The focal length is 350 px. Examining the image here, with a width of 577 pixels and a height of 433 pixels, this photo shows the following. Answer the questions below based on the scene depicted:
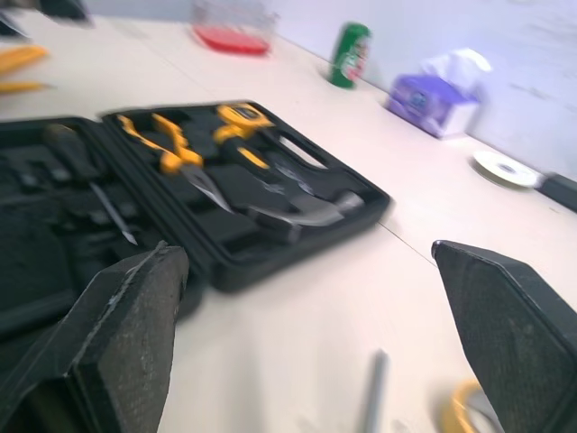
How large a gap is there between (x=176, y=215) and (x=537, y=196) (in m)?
0.502

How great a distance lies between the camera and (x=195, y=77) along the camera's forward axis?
55.4 centimetres

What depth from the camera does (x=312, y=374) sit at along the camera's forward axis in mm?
208

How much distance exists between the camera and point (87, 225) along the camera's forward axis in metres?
0.237

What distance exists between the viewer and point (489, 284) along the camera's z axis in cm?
7.5

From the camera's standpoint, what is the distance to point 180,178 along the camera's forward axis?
29.5 cm

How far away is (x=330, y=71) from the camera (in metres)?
0.694

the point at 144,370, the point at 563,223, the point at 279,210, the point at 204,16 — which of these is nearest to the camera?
the point at 144,370

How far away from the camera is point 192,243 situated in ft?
0.763

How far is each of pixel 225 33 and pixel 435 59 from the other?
1.365 feet

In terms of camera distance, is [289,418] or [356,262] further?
[356,262]

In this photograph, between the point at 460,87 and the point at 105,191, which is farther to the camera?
the point at 460,87

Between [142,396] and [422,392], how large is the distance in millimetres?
197

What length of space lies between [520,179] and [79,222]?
21.63 inches

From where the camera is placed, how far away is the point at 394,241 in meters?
0.333

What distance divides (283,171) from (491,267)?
266mm

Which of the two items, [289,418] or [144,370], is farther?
[289,418]

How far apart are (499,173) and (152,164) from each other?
1.522 feet

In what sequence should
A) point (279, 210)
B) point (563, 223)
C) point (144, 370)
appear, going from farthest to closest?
point (563, 223) → point (279, 210) → point (144, 370)

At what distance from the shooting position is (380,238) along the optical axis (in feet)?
1.085

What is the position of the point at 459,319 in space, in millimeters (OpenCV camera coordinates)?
(43, 26, 88)

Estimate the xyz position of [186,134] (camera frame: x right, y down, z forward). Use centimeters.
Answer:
(-10.0, -8.1, 34.7)

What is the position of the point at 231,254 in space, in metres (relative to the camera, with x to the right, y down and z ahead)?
(-0.038, 0.025, 0.239)
